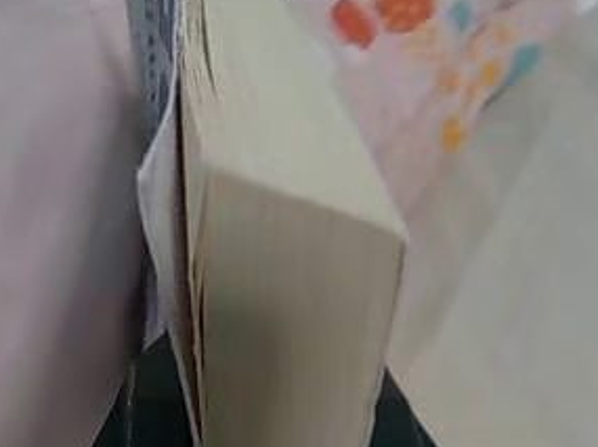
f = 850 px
Q: Can you tell me whether the point at column 93, row 183 or the paperback book at column 267, row 200 is closer to the camera?
A: The paperback book at column 267, row 200 is nearer the lens.
Q: Compare the depth of the point at column 30, row 145 and the point at column 353, row 213. Which is farther?
A: The point at column 30, row 145 is more distant.
Q: Assess if the point at column 269, row 19 is at a larger distance from the camera than the point at column 525, row 399. True or false?
A: False.
Q: The paperback book at column 267, row 200 and the point at column 353, row 213: distance (centimeters)?
A: Close to 0.6 cm.
Q: If you stretched a string from the point at column 269, row 19 straight to the point at column 580, row 126, how long would it be (centimeters)?
A: 46.5 cm
Q: Work out how far the point at column 580, row 126 is from the camera's viewpoint. (in centimeters)
A: Estimated at 53.9 cm.
Q: does the camera sit more than 20 cm from the point at column 265, row 418
True or false?
A: False.
